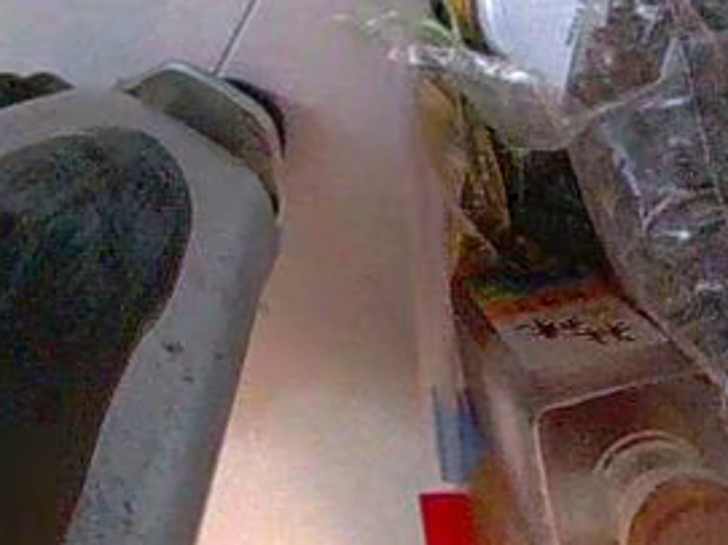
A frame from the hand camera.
> does the camera sit more than 0.2 meters from the point at column 127, row 138
Options: No | Yes
No
> Length of the straight line joining the point at column 337, row 226 and the point at column 549, row 46?
Options: 0.13 meters | 0.24 meters
0.24 meters
> depth from camera for the point at column 549, row 46
Options: 0.27 meters | 0.18 meters | 0.40 meters
0.40 meters
